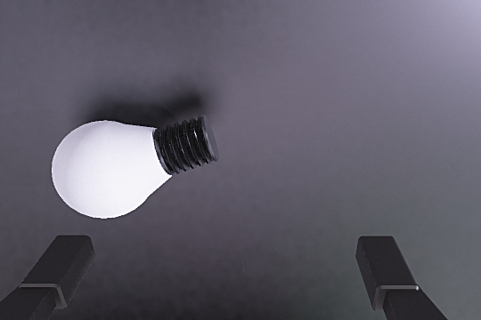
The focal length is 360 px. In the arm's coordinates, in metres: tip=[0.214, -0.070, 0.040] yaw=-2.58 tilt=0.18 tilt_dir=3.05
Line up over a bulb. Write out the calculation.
Bulb: pixel (126, 163)
Spot straight below the gripper: (211, 83)
Offset right in the image ≈ -0.041 m
Offset up in the image ≈ -0.019 m
Image right, in the arm's axes = (cos(yaw), sin(yaw)) = (cos(-2.58), sin(-2.58)) = (-0.846, -0.533)
Image up, in the arm's axes = (-sin(yaw), cos(yaw)) = (0.533, -0.846)
Move = offset right · image right + offset up · image up = -0.041 · (-0.846, -0.533) + (-0.019) · (0.533, -0.846) = (0.025, 0.038) m
Goal = tip + move = (0.214, -0.070) + (0.025, 0.038) = (0.239, -0.032) m
Distance to move = √(0.025² + 0.038²) = 0.045 m
Lined up before moving (within 0.02 m)? 0.045 ≥ 0.02, so no
